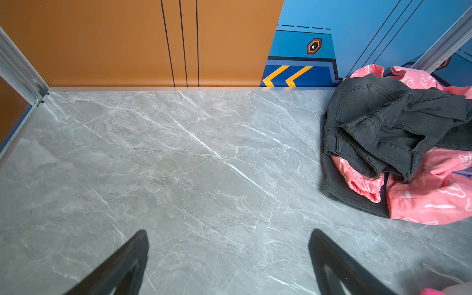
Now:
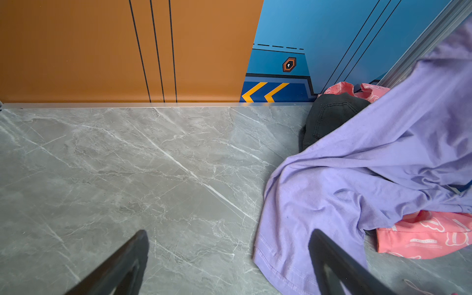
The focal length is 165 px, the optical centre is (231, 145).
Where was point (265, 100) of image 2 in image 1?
[286, 85]
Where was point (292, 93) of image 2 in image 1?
[315, 77]
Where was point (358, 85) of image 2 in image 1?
[389, 69]
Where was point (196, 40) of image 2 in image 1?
[220, 23]
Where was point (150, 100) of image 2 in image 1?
[174, 84]
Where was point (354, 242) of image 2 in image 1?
[375, 225]
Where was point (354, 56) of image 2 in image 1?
[387, 36]
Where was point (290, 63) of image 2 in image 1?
[315, 44]
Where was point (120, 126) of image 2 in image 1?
[149, 108]
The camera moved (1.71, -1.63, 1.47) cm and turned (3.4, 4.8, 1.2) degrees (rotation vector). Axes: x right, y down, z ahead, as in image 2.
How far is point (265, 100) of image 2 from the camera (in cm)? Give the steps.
In image 1: (286, 85)
Lens distortion: small
Without the rotation = (286, 85) rotated by (-3.4, -4.8, -1.2) degrees = (269, 96)
Parallax in x = 269 - 265 = 4 px, too small to triangulate
Depth by eye ≈ 58.7 cm
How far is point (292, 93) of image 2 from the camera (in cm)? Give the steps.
In image 1: (315, 77)
Lens distortion: small, but non-square pixels can throw off triangulation
Depth by eye ≈ 59.5 cm
